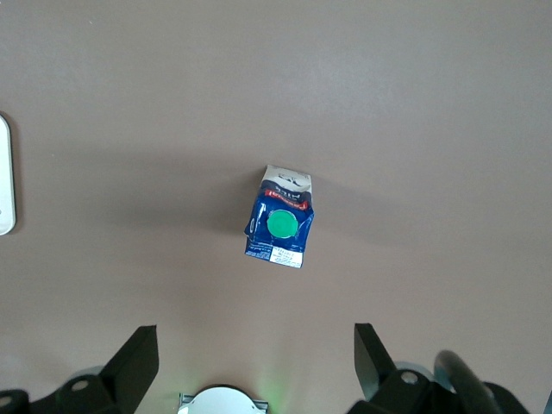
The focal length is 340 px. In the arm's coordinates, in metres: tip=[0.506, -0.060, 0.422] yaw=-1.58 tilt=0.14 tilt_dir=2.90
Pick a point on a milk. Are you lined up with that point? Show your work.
Milk: at (282, 226)
Spot straight below the gripper: (272, 211)
Gap right in the picture ≈ 0.011 m
Gap up in the picture ≈ -0.016 m
Picture right, in the arm's axes = (cos(yaw), sin(yaw)) = (cos(-1.58), sin(-1.58)) = (-0.009, -1.000)
Picture up, in the arm's axes = (-sin(yaw), cos(yaw)) = (1.000, -0.009)
Move = gap right × picture right + gap up × picture up = 0.011 × (-0.009, -1.000) + (-0.016) × (1.000, -0.009) = (-0.016, -0.011) m
Goal = tip + move = (0.506, -0.060) + (-0.016, -0.011) = (0.490, -0.071) m
Distance to move = √((-0.016)² + (-0.011)²) = 0.019 m
Lined up (within 0.02 m)? 0.019 < 0.02, so yes
